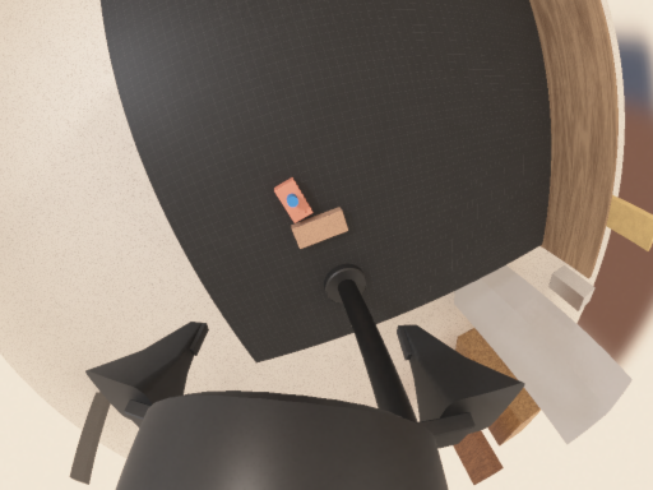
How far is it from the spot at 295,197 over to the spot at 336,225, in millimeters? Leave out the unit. 99
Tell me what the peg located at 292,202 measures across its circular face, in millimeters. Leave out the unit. 18
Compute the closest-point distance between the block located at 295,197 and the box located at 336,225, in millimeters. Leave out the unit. 10
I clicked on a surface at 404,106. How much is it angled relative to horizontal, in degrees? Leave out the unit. 0
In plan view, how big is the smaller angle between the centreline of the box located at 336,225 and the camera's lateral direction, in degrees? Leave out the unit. 18
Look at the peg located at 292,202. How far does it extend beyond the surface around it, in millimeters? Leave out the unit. 20
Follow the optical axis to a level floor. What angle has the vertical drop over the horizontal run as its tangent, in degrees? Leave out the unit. 61
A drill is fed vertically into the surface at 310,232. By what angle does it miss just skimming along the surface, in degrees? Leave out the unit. 90
